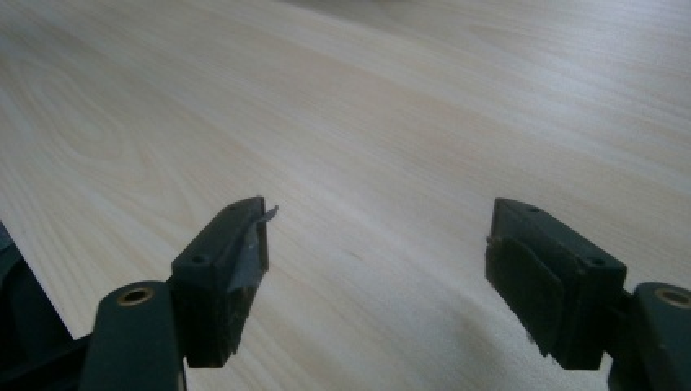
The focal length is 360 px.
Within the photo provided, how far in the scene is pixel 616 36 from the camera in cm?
19.5

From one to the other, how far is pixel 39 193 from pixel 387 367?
0.205 m

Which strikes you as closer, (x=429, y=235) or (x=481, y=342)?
(x=481, y=342)

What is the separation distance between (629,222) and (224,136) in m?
0.193

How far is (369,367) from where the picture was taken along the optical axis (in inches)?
4.82

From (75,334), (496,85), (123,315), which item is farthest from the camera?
(496,85)

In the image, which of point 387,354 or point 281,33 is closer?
point 387,354

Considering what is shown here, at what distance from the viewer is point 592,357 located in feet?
0.225

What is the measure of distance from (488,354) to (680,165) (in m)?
0.116

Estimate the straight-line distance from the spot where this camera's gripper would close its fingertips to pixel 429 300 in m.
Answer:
0.044

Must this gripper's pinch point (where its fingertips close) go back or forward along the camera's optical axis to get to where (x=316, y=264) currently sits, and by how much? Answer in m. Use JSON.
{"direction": "forward", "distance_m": 0.034}

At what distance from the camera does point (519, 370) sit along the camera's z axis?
4.55 inches

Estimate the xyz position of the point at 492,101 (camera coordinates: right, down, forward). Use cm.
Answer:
(7.6, -4.8, 18.2)

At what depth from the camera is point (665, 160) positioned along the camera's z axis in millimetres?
149

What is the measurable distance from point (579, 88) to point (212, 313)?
0.198 metres

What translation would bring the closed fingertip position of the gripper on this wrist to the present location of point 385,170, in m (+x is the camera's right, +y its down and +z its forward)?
(0.010, -0.018, 0.056)

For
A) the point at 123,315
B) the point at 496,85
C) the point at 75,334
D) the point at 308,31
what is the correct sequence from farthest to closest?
the point at 308,31 → the point at 496,85 → the point at 75,334 → the point at 123,315

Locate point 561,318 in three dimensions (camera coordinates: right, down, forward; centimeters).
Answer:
(4.3, 2.4, 6.9)

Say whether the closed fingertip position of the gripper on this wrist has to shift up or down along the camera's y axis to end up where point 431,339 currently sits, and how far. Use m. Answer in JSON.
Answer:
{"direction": "down", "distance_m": 0.044}

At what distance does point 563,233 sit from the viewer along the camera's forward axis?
7.4cm

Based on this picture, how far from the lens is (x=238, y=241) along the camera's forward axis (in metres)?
0.075

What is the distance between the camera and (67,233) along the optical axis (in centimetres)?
17.5

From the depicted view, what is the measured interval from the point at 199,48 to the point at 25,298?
0.601ft

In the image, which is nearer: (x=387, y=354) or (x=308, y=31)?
(x=387, y=354)

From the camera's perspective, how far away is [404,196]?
159 mm

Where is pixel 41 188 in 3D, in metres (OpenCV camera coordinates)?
(-0.169, -0.004, 0.196)

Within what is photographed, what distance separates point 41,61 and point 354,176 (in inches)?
11.06
